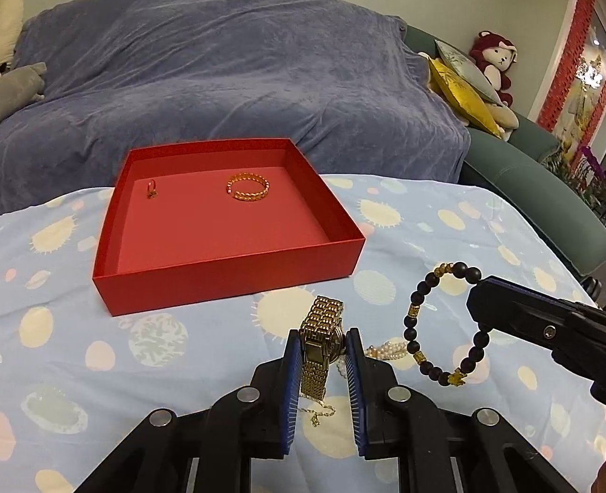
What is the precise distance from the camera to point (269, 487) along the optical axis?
0.137 m

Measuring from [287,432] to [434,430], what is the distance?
0.129ft

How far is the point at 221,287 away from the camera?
0.236m

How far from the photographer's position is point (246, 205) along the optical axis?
35.7 centimetres

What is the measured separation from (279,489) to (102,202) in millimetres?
374

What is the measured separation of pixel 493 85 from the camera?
1543mm

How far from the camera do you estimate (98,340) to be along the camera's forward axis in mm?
187

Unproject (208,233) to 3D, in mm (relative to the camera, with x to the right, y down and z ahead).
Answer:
(-104, -16, 307)

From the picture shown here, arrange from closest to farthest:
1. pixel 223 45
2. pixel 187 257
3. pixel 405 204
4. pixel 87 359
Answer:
pixel 87 359 → pixel 187 257 → pixel 405 204 → pixel 223 45

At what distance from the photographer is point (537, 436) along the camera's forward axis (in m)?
0.166

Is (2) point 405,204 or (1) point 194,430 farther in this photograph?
(2) point 405,204

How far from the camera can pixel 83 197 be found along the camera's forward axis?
316 mm

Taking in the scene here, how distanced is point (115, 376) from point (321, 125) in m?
0.830

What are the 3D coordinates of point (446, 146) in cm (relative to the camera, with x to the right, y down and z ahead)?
(56.6, -41.2, 101.9)

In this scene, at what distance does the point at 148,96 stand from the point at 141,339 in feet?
2.582

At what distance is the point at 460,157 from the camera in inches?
41.77

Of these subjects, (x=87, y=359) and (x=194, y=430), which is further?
(x=87, y=359)

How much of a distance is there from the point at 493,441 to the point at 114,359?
0.788ft

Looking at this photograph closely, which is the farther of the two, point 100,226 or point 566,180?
point 566,180

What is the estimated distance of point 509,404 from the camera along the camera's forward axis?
0.646 feet

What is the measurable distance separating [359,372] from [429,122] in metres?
1.168

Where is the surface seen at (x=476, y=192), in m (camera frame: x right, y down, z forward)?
(0.383, -0.127, 0.555)

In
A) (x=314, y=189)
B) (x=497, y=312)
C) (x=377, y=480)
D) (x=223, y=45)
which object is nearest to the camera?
(x=497, y=312)
